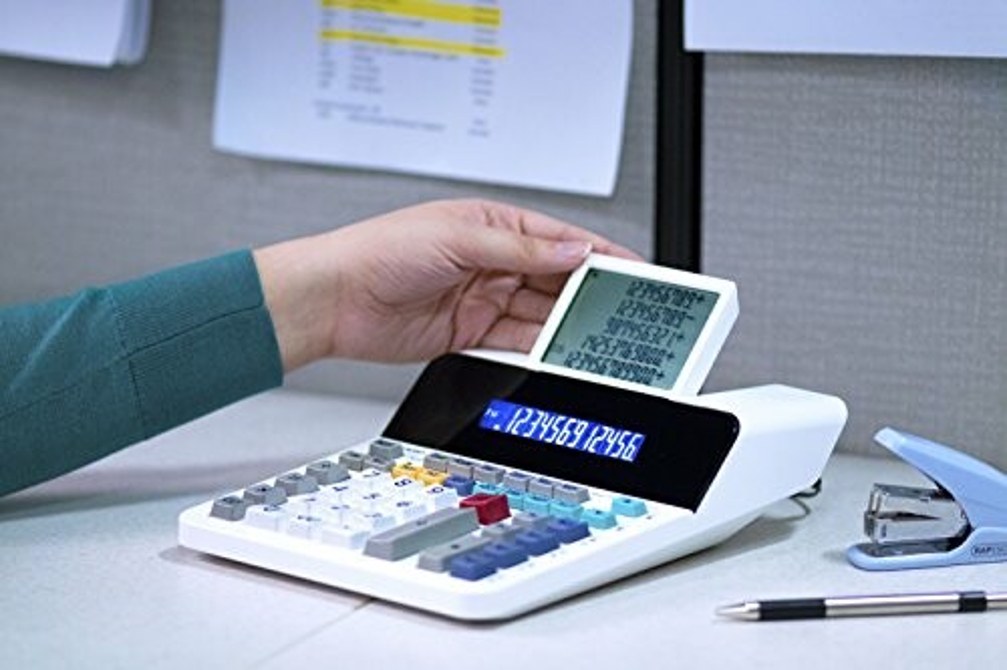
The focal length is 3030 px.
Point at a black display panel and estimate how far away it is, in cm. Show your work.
Location: (653, 419)
Opposite edges: (407, 399), (726, 455)
Apparent size = √((726 − 407)² + (455 − 399)²) = 324 px
Physical size ≈ 15.0 cm
Distance = focal length × physical size / apparent size = 3030 × 15.0 / 324 = 140.3 cm
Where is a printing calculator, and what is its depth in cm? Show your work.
Location: (542, 461)
Opposite edges: (186, 546), (838, 401)
Apparent size = √((838 − 186)² + (546 − 401)²) = 668 px
Physical size ≈ 30.3 cm
Distance = focal length × physical size / apparent size = 3030 × 30.3 / 668 = 137.4 cm
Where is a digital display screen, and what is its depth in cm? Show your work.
Location: (631, 328)
Opposite edges: (550, 341), (707, 318)
Apparent size = √((707 − 550)² + (341 − 318)²) = 159 px
Physical size ≈ 7.5 cm
Distance = focal length × physical size / apparent size = 3030 × 7.5 / 159 = 142.9 cm
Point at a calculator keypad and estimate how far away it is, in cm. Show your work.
Location: (427, 508)
Opposite edges: (218, 499), (645, 516)
Apparent size = √((645 − 218)² + (516 − 499)²) = 427 px
Physical size ≈ 18.9 cm
Distance = focal length × physical size / apparent size = 3030 × 18.9 / 427 = 134.1 cm
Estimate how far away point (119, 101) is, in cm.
171.1
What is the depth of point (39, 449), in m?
1.452
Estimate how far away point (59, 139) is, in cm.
173.2
